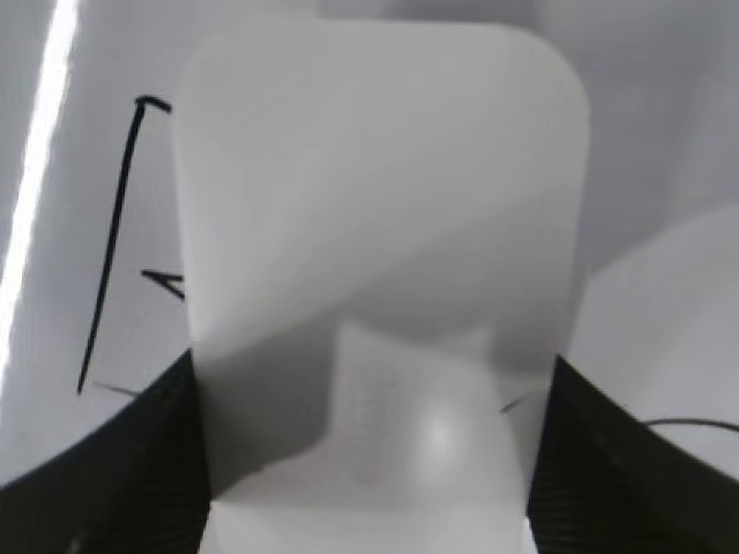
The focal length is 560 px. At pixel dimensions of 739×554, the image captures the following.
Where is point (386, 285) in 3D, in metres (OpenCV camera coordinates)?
(0.002, 0.005, 0.091)

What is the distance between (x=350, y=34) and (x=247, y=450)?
0.238ft

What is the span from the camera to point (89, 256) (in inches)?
6.17

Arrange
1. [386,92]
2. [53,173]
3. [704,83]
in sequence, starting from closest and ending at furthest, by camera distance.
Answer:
[386,92]
[704,83]
[53,173]

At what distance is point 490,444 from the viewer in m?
0.101

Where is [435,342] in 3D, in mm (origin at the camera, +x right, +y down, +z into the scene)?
(11, 14, 94)

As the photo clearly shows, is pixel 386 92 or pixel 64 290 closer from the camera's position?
pixel 386 92

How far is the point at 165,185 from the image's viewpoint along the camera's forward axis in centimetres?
14.6

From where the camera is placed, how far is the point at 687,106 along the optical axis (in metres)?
0.124

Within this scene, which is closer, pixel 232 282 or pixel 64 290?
pixel 232 282

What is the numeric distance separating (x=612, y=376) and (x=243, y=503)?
3.90 inches

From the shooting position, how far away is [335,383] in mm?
97

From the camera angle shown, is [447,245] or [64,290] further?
[64,290]

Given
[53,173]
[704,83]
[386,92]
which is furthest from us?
[53,173]

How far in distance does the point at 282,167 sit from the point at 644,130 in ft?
0.280

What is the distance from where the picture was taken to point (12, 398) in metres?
0.181

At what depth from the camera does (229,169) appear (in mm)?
87

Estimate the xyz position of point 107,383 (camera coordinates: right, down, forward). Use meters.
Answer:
(-0.080, 0.039, 0.173)

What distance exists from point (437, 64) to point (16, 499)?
0.078 m

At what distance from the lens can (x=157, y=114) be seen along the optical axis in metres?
0.139

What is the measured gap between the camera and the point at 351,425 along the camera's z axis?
0.099 metres

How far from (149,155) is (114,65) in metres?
0.022

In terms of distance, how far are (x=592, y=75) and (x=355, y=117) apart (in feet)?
0.218
